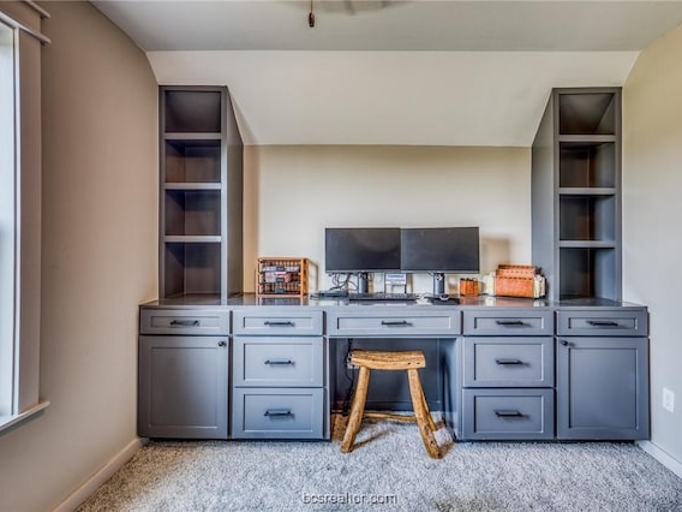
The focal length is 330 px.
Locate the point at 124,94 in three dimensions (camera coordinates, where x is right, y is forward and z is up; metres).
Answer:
(-1.27, 1.98, 0.95)

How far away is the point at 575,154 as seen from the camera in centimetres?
251

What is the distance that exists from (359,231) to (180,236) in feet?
4.16

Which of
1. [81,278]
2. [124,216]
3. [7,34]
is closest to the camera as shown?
[7,34]

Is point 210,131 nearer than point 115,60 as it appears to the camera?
No

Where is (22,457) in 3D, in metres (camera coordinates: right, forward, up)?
(-1.29, 1.38, -0.81)

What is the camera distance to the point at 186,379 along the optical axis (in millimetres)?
2057

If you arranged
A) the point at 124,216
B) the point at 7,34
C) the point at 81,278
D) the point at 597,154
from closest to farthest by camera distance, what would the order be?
the point at 7,34
the point at 81,278
the point at 124,216
the point at 597,154

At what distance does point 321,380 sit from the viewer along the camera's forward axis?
6.68 feet

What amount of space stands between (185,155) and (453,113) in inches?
80.8

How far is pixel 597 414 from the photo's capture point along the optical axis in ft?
6.45

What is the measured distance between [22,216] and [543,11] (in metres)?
2.63

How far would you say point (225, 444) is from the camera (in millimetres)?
2079

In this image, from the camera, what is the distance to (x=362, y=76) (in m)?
2.21

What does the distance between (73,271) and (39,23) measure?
1.07 meters

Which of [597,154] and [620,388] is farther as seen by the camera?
[597,154]

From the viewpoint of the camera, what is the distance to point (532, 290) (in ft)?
7.50

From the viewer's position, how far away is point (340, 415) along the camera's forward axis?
2413 millimetres

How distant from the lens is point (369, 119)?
245 cm

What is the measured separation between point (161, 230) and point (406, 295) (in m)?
1.78

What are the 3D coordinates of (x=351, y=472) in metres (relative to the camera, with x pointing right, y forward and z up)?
(0.06, 1.81, -1.18)

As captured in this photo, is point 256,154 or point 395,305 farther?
point 256,154

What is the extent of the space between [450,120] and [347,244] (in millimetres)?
1197
